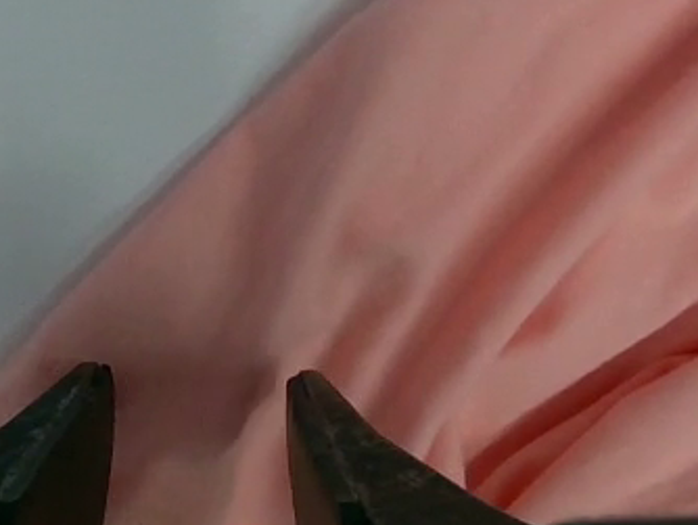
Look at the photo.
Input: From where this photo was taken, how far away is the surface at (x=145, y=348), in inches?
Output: Depth: 6.1 inches.
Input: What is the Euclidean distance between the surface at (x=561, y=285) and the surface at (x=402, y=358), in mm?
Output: Just about 36 millimetres.
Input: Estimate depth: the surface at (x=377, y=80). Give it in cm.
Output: I'd estimate 14.7 centimetres.
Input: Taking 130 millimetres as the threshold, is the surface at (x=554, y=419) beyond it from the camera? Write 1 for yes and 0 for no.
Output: 1
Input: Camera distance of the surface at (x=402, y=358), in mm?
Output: Depth: 170 millimetres.
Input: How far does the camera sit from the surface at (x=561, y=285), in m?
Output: I'd estimate 0.175 metres.
